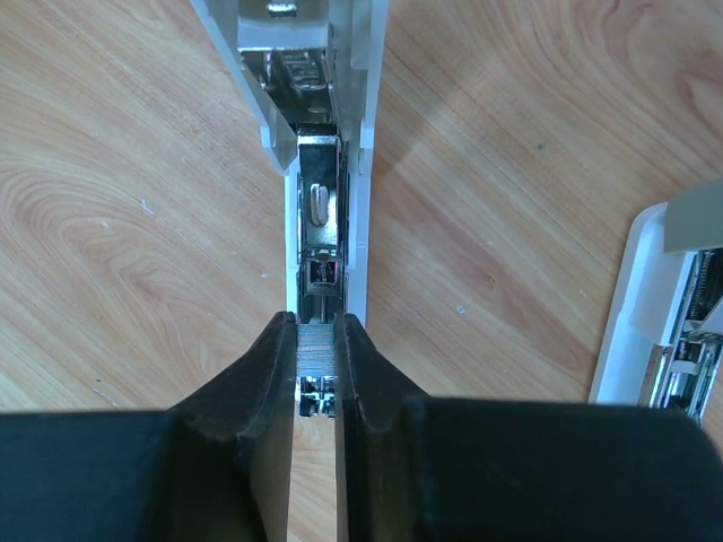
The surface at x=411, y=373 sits 198 mm from the camera.
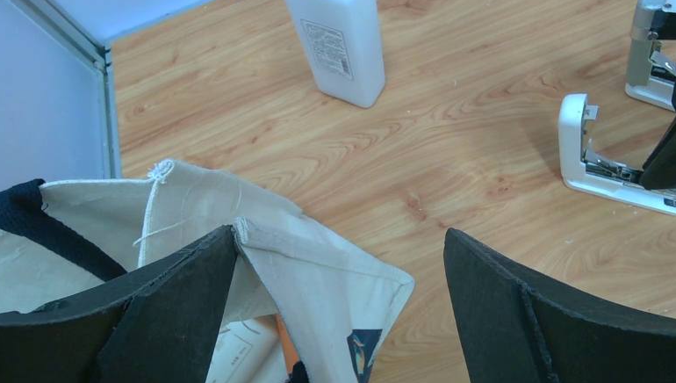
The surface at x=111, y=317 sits 69 mm from the camera.
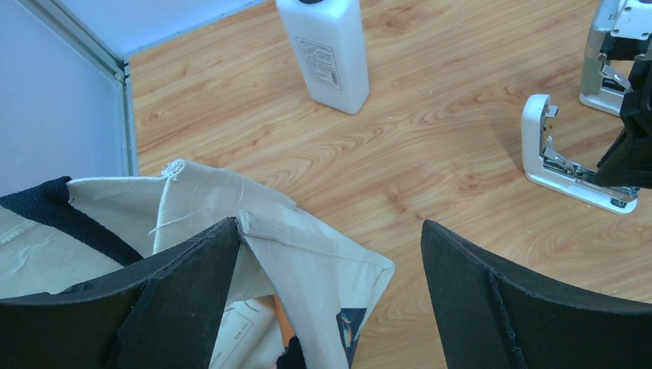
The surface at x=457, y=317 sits 108 mm from the camera.
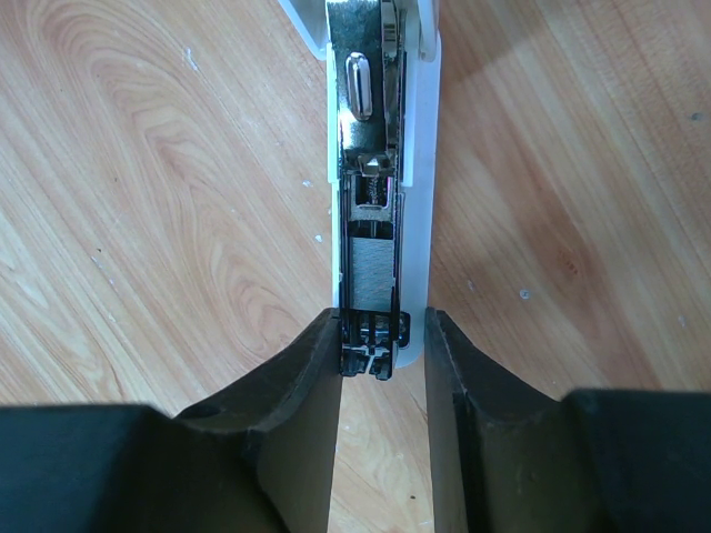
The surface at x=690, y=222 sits 125 mm from the camera.
